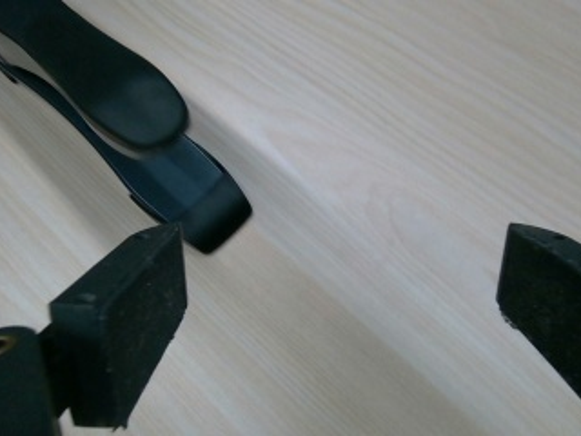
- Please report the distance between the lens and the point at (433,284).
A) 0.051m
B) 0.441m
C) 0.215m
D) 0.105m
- C
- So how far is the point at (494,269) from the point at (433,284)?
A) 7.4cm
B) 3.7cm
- B
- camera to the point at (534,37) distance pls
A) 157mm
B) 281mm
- B
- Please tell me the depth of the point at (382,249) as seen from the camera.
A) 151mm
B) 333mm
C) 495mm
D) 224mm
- D
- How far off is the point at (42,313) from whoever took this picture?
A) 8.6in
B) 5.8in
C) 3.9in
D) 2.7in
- A
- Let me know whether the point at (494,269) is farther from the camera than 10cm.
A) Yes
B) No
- A
